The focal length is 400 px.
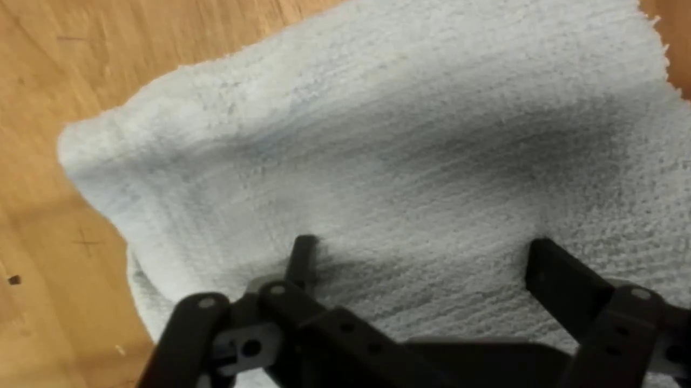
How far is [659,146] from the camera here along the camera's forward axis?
0.144 m

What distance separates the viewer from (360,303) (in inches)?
6.38

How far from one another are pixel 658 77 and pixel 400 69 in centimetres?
9.0

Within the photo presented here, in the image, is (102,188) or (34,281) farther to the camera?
(34,281)

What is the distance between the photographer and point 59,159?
155mm

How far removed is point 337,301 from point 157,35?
127 millimetres

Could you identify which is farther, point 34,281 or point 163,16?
point 34,281

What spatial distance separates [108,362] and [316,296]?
0.113 m

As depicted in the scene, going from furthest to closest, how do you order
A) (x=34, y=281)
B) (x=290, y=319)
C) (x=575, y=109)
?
1. (x=34, y=281)
2. (x=575, y=109)
3. (x=290, y=319)

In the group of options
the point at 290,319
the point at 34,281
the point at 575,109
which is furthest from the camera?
the point at 34,281

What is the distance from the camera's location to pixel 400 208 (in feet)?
0.510

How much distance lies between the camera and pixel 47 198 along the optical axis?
0.567ft

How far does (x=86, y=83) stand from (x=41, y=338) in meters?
0.124

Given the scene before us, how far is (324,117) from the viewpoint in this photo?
147 millimetres

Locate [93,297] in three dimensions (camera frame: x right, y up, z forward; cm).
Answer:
(-11.7, -4.7, 18.3)

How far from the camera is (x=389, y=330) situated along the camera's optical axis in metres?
0.163

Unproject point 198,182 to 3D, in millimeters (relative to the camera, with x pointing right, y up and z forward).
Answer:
(-59, 5, 157)

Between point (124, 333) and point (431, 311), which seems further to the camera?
point (124, 333)

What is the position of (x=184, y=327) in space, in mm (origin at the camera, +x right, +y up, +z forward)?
(-39, -32, 96)

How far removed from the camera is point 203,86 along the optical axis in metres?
0.149

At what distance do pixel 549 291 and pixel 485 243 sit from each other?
2.8 cm

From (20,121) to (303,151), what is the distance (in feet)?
0.396

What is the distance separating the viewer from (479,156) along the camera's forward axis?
0.490 ft
